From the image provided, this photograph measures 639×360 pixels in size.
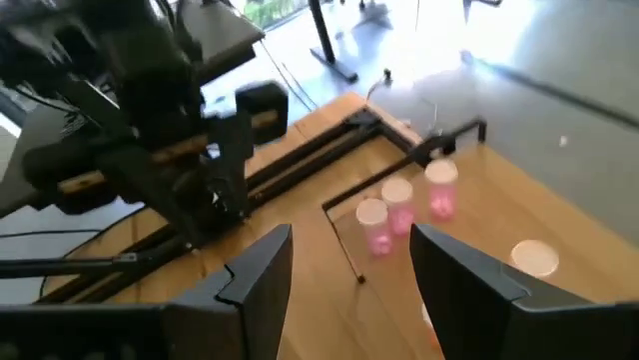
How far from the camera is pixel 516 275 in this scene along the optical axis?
0.069 meters

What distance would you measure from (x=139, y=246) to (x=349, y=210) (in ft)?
1.479

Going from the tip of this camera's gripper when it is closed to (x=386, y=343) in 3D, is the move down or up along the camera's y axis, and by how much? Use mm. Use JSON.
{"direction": "down", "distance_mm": 180}

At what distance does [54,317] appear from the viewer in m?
0.034

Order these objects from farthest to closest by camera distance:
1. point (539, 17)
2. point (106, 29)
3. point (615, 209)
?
point (539, 17) → point (615, 209) → point (106, 29)

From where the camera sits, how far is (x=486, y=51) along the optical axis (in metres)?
2.116

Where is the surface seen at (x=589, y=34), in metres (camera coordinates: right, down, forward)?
(1.607, -0.890, 1.952)

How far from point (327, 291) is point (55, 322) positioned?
0.448m

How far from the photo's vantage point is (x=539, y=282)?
0.066 m

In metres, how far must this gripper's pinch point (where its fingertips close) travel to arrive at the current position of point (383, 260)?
0.213

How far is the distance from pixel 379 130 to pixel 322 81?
6.281 feet

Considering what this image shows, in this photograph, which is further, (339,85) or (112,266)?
(339,85)

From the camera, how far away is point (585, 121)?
5.079 ft

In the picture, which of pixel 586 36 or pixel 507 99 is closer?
pixel 507 99

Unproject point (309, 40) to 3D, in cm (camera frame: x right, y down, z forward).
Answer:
(-15.0, -127.0, 292.9)

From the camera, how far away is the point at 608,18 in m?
1.995

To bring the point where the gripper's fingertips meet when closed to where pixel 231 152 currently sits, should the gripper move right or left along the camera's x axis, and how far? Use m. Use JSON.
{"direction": "left", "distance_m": 0.089}

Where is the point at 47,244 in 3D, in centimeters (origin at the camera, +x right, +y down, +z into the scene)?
(-59.8, 13.7, 68.8)

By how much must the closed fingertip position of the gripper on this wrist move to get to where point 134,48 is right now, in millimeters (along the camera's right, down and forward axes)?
(-141, -109, 110)

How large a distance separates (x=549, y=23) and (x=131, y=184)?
271.1 cm

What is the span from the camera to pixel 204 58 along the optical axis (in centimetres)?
78.5

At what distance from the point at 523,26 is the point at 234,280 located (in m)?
2.752

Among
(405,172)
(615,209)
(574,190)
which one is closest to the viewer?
(405,172)

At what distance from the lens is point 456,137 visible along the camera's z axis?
1.189 feet

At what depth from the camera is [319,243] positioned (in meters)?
0.514

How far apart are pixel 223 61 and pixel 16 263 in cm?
56.3

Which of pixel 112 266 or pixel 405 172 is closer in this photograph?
pixel 405 172
